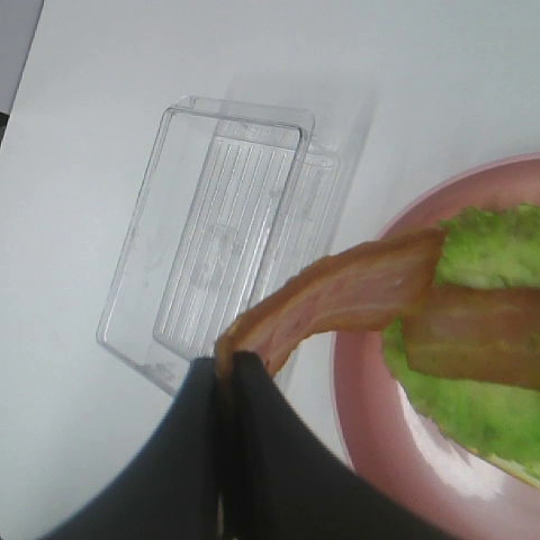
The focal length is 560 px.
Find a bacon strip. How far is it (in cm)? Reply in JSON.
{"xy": [509, 336], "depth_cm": 25.7}
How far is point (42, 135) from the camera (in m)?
0.63
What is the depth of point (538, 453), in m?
0.25
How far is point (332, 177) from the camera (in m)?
0.37
